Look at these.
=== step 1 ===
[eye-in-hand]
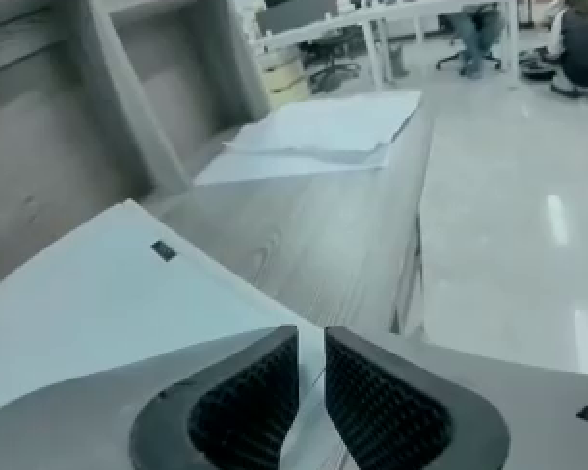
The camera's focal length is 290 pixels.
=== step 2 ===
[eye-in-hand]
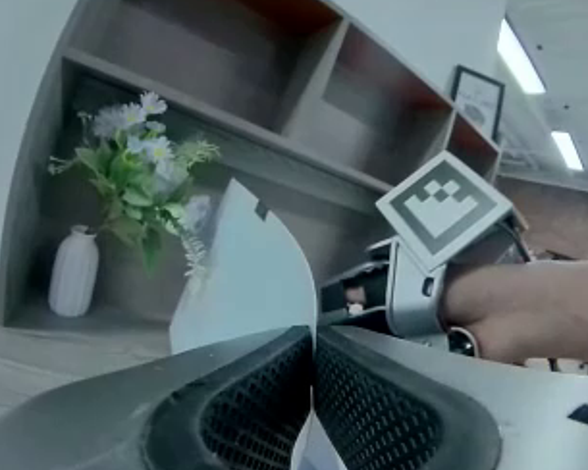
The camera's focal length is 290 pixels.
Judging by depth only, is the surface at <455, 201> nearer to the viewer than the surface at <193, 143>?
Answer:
yes
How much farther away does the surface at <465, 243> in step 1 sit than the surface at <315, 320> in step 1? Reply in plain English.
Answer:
Subtracting the depth of the surface at <315, 320> in step 1 from that of the surface at <465, 243> in step 1 gives 82.1 cm.
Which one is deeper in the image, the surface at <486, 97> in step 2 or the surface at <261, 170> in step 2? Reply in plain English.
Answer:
Of the surface at <261, 170> in step 2 and the surface at <486, 97> in step 2, the one sitting further away is the surface at <486, 97> in step 2.
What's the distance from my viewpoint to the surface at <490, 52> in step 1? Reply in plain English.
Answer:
The camera is separated from the surface at <490, 52> in step 1 by 208.2 cm.
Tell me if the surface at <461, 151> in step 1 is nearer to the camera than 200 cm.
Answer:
yes
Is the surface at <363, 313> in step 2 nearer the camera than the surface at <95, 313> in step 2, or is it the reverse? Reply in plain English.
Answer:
Between the surface at <95, 313> in step 2 and the surface at <363, 313> in step 2, the nearer to the camera turns out to be the surface at <363, 313> in step 2.
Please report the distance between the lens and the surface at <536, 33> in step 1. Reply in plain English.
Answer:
From the lens, the surface at <536, 33> in step 1 is about 249.6 cm away.
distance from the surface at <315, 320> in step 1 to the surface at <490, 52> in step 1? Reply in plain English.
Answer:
Taking depth into account, the surface at <315, 320> in step 1 and the surface at <490, 52> in step 1 are 316.9 cm apart.
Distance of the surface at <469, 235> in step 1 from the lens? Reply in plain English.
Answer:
The depth of the surface at <469, 235> in step 1 is 104.4 cm.
